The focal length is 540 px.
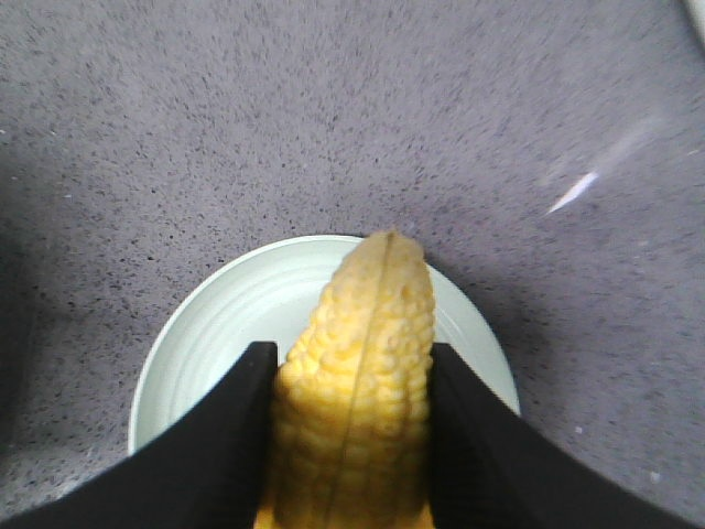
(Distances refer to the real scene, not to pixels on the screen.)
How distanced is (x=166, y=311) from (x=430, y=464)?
251mm

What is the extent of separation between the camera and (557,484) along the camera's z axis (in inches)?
2.69

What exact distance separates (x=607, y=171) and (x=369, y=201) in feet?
0.547

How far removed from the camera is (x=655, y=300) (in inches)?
14.00

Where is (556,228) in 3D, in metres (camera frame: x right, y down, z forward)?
(0.134, -0.013, 0.363)

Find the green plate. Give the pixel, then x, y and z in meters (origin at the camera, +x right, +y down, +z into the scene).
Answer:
[220,331], at (-0.076, 0.048, 0.312)

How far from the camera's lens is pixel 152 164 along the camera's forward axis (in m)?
0.351

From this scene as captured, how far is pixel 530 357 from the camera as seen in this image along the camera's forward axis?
0.339 meters

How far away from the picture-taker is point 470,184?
1.201 ft

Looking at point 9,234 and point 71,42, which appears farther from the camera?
point 71,42

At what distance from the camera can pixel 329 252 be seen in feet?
1.052

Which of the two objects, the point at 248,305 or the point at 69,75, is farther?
the point at 69,75

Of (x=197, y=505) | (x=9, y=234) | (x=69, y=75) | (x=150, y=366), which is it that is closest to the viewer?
(x=197, y=505)

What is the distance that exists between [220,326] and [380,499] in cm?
22.6

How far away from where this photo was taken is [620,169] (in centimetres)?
38.0

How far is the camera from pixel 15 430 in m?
0.303

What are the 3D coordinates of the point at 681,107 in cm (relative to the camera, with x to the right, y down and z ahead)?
(23.5, -10.1, 39.8)

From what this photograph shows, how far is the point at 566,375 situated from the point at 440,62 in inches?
8.99
